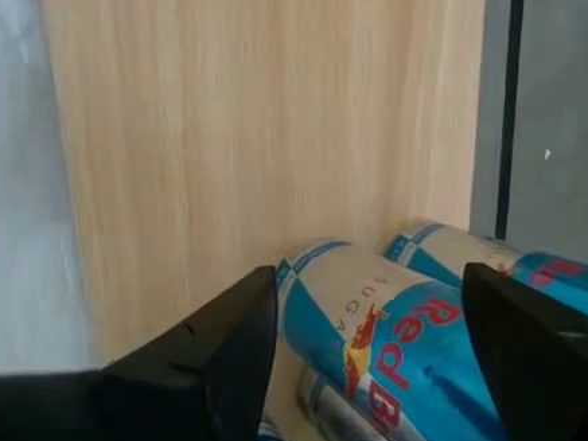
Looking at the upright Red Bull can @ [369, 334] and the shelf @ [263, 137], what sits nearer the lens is the upright Red Bull can.
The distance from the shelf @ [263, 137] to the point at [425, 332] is 0.095 meters.
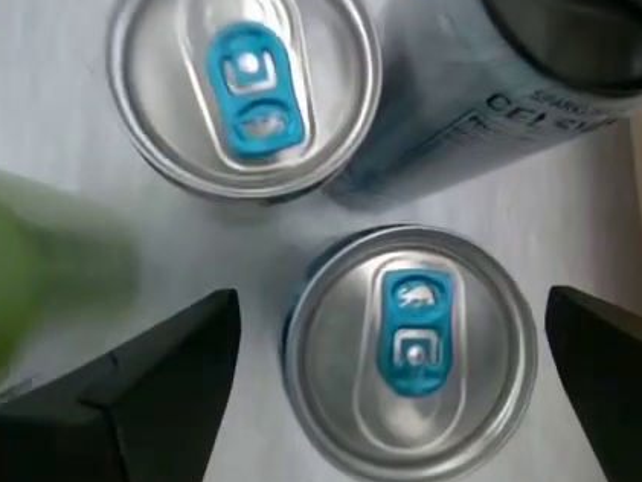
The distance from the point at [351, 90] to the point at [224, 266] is 0.139 meters.
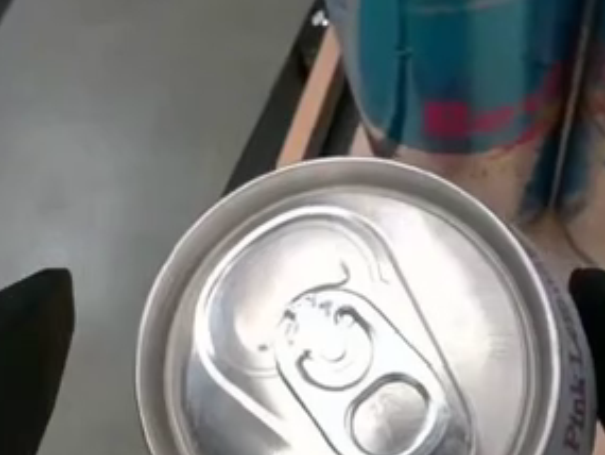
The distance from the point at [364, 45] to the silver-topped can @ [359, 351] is 0.067 meters.
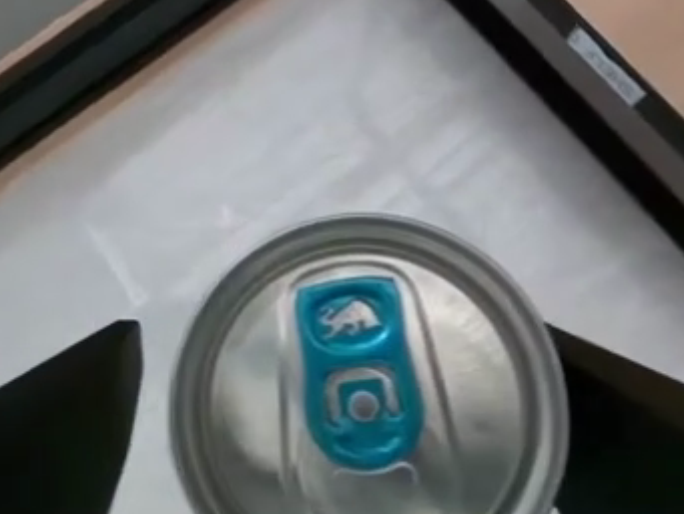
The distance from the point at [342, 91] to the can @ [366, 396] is 0.168 meters.
